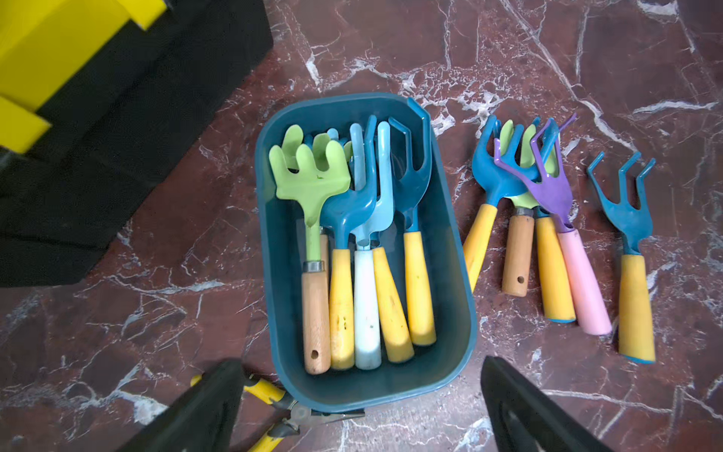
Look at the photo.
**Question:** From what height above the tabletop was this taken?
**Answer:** 27.7 centimeters

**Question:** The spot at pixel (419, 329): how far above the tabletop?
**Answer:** 2.9 centimeters

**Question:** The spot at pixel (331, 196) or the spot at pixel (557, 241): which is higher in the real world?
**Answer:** the spot at pixel (331, 196)

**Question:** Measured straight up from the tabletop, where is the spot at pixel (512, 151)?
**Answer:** 2.2 centimeters

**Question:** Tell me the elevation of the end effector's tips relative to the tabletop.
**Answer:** 17.4 centimeters

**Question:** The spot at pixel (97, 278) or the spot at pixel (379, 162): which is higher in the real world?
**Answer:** the spot at pixel (379, 162)

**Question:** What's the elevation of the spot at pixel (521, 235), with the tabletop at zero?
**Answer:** 2.2 centimeters

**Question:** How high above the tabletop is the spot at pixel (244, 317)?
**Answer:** 0.0 centimeters

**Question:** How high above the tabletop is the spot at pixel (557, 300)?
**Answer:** 2.1 centimeters

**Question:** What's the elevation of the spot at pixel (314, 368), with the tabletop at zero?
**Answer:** 4.6 centimeters

